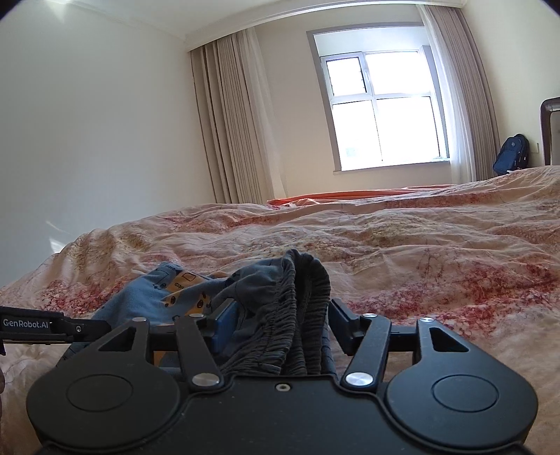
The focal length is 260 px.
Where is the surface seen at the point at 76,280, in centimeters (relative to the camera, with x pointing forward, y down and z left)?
(38.8, 7.6, 40.1)

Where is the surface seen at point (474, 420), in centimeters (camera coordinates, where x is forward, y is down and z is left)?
(3.4, 3.8, -4.0)

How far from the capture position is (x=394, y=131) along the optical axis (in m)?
2.913

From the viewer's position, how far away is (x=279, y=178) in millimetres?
2646

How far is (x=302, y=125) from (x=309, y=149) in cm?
26.6

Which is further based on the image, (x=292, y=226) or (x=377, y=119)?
(x=377, y=119)

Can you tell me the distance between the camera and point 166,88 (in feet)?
6.704

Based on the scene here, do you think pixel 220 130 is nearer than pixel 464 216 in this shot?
No

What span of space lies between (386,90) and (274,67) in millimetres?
1481

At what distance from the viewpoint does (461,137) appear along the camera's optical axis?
2.039 m

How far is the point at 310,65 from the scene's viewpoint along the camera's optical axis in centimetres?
233.1

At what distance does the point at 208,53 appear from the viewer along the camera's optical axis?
235.5cm

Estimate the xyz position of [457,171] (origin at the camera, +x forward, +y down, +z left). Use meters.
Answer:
(2.204, -0.726, -1.803)

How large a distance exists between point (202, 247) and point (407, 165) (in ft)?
8.227

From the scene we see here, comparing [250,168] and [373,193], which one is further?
[250,168]

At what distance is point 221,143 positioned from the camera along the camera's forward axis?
8.729ft

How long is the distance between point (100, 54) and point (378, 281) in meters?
2.292

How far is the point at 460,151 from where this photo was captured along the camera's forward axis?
2.111m

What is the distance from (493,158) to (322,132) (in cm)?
188.2

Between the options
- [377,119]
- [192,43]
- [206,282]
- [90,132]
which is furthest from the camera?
[377,119]

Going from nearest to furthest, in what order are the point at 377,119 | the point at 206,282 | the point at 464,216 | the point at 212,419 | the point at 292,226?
the point at 212,419, the point at 206,282, the point at 464,216, the point at 292,226, the point at 377,119

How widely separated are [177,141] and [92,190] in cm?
113.9

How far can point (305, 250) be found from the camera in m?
0.350
